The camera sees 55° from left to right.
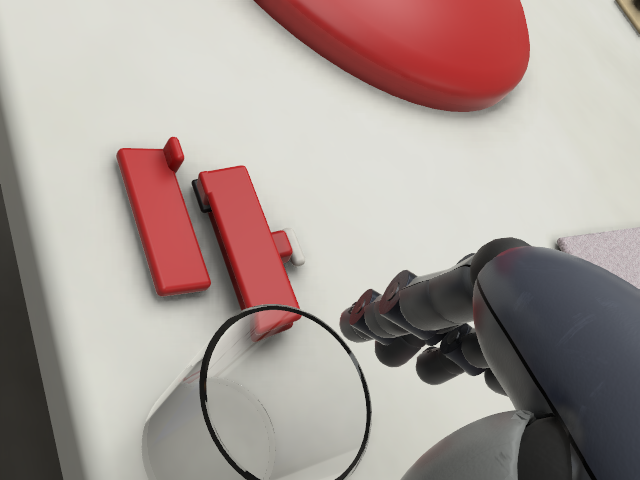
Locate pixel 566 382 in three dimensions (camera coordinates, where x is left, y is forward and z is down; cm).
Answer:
(-3.8, 9.3, 2.2)

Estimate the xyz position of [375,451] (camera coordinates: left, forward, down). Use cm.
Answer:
(-2.9, 31.5, 11.0)

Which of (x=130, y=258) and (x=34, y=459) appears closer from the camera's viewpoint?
(x=130, y=258)

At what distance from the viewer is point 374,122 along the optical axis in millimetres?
464

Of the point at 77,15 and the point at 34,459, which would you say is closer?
the point at 77,15

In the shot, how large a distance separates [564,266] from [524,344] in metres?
0.02

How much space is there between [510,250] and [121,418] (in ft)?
0.62

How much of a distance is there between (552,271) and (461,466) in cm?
4.3

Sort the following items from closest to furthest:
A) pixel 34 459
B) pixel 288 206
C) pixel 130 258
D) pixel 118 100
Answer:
pixel 130 258 → pixel 118 100 → pixel 288 206 → pixel 34 459

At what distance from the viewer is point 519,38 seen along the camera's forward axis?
0.61 metres

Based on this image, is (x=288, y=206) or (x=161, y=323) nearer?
(x=161, y=323)

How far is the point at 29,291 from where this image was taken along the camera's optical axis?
29.2cm

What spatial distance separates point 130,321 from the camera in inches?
11.01

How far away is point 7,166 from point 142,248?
0.08 metres

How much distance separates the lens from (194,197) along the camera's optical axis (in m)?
0.34

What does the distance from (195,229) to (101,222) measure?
0.161 ft

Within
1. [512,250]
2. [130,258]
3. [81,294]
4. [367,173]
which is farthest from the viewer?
[367,173]

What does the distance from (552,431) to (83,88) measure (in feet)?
1.02

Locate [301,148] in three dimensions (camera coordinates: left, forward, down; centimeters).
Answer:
(1.2, 40.4, -6.1)

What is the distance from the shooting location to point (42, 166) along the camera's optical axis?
0.29m

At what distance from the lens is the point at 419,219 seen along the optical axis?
433 millimetres

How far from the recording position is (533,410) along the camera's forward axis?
99mm

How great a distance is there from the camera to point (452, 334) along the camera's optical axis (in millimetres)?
217
